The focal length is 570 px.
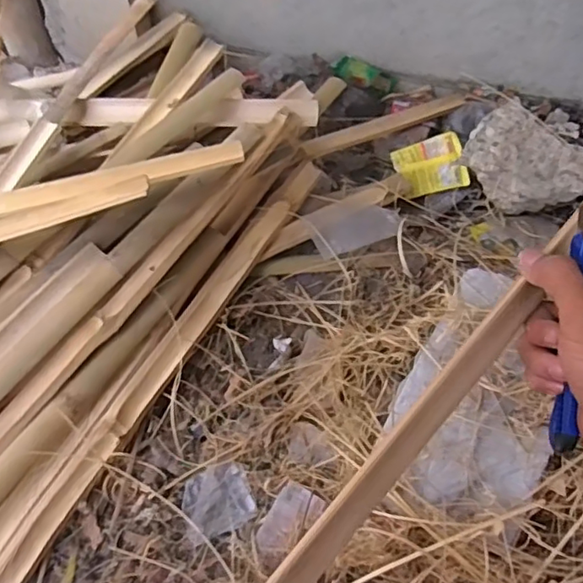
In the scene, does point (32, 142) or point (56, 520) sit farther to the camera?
point (32, 142)

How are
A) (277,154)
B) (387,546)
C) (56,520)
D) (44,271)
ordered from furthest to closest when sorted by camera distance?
1. (277,154)
2. (44,271)
3. (56,520)
4. (387,546)

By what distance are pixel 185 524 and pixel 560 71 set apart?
3.142 feet

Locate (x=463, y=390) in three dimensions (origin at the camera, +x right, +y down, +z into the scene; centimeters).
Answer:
(10.7, 6.1, 34.5)

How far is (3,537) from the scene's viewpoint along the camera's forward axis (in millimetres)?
683

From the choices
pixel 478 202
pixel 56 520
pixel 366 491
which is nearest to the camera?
pixel 366 491

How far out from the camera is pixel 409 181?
975 mm

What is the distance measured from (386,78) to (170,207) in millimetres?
539

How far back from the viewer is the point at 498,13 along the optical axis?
37.48 inches

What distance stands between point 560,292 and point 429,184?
71.5 cm

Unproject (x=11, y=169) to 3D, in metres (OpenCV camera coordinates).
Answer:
(-0.369, -0.161, 0.809)

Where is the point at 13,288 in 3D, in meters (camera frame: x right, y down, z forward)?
(-0.358, -0.001, 0.780)

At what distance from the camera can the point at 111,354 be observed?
76.3cm

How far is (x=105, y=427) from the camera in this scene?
29.43 inches

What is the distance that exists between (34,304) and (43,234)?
100mm

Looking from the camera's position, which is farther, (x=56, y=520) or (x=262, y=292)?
(x=262, y=292)

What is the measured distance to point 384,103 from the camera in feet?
3.63

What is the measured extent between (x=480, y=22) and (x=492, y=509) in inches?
30.98

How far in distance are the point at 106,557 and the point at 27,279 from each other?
1.206ft

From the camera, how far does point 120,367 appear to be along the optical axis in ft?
2.53

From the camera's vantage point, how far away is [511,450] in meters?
0.67

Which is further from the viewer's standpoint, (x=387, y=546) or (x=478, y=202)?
(x=478, y=202)

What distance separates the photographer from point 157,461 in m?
0.76
